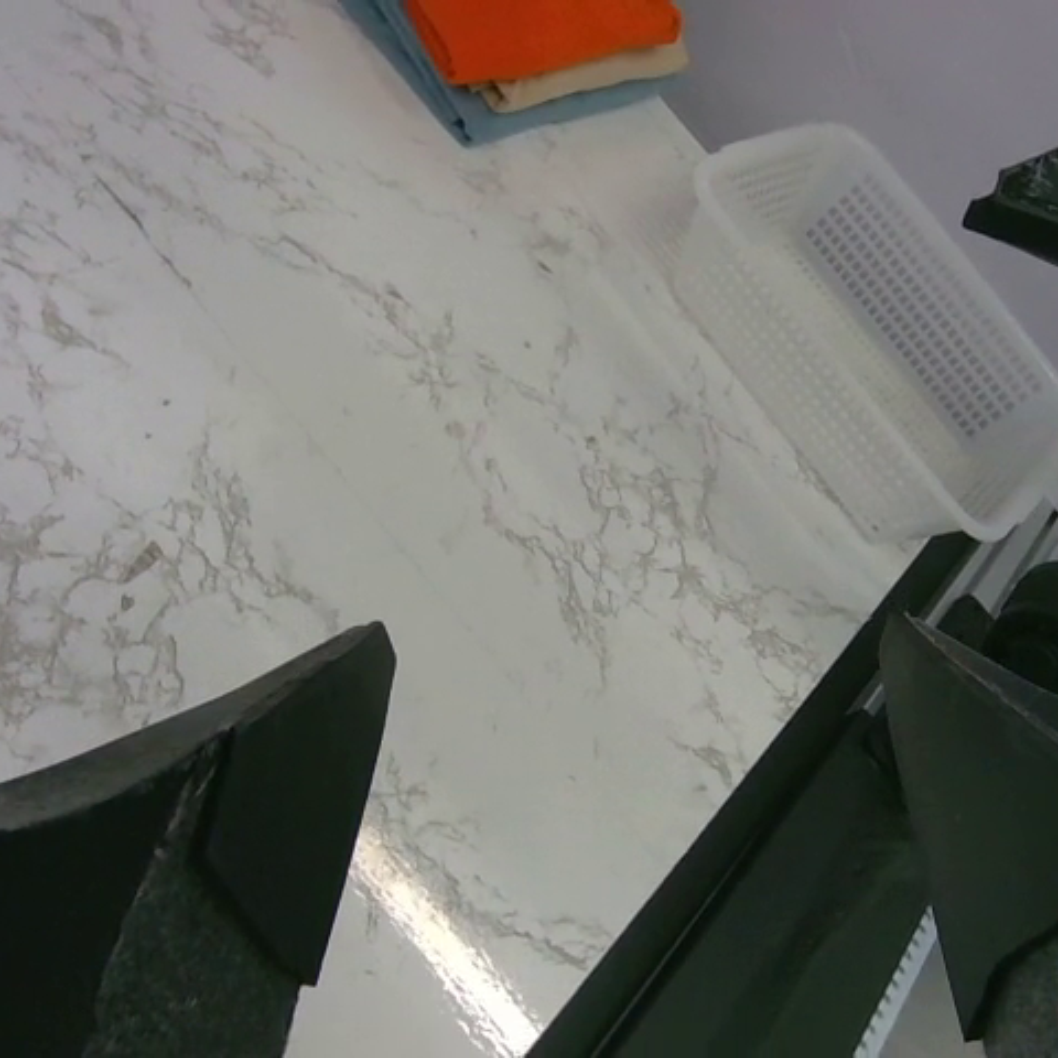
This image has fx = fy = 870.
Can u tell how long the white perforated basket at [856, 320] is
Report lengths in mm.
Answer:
Roughly 346 mm.
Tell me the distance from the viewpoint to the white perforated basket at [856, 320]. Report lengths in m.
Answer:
Roughly 0.813 m.
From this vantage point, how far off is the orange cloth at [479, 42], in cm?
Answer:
Roughly 61.4 cm.
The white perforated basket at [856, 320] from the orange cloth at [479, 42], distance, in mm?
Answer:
Roughly 405 mm.
